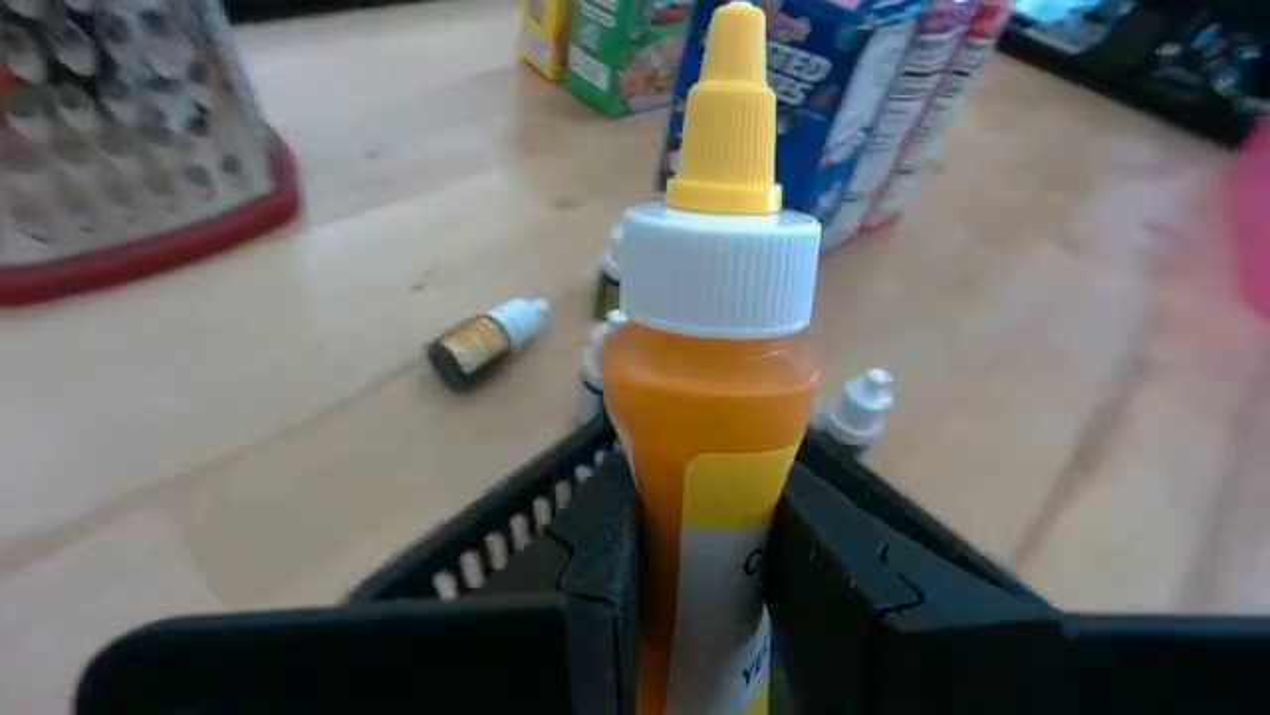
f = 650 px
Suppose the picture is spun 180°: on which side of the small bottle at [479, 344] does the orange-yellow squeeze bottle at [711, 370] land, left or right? left
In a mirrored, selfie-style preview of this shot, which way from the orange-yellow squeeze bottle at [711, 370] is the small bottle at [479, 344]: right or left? right
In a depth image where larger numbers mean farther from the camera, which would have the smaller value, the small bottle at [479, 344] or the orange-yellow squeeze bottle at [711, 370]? the orange-yellow squeeze bottle
